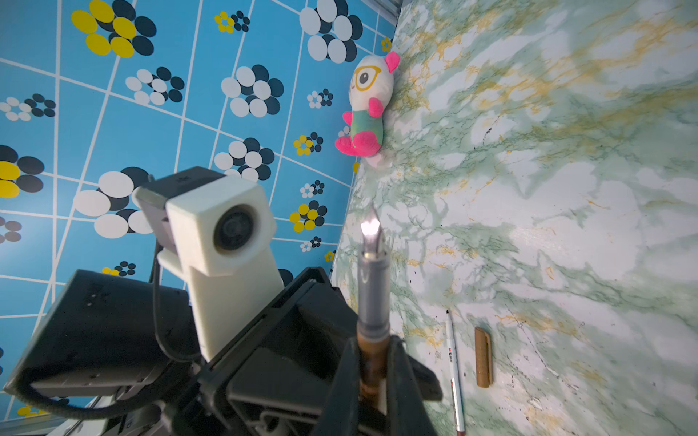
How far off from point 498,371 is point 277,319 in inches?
10.32

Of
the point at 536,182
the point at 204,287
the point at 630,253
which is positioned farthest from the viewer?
the point at 536,182

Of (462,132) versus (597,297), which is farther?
(462,132)

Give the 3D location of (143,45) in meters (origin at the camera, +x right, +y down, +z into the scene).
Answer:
(-0.389, -0.268, 0.419)

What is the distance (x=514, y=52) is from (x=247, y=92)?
1.598 ft

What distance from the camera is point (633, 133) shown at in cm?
20.8

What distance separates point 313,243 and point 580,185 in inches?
23.04

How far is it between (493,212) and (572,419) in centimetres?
19.5

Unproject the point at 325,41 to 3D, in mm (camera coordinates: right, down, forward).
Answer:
(-100, -368, 557)

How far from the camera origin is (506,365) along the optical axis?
26.4cm

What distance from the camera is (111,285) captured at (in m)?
0.149

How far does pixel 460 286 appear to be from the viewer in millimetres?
324

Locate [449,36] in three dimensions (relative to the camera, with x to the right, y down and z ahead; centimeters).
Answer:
(13.6, -27.8, 41.0)

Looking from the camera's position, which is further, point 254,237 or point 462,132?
point 462,132

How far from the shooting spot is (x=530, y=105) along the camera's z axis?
0.284 m

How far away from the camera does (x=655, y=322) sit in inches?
7.20

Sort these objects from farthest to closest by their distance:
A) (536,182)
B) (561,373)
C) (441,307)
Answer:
(441,307) > (536,182) > (561,373)

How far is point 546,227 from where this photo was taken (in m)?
0.252

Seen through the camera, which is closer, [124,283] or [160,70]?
[124,283]

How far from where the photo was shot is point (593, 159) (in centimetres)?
22.8

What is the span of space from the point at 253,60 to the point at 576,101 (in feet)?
1.802

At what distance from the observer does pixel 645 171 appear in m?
0.199

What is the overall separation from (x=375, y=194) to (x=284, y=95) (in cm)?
29.7
